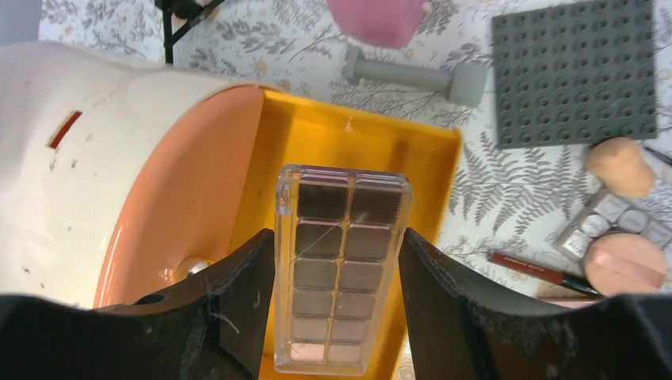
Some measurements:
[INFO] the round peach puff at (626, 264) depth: 28.8 cm
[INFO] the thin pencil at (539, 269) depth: 32.0 cm
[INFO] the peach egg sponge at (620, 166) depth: 27.7 cm
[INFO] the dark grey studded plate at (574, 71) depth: 30.9 cm
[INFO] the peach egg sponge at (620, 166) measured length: 5.4 cm
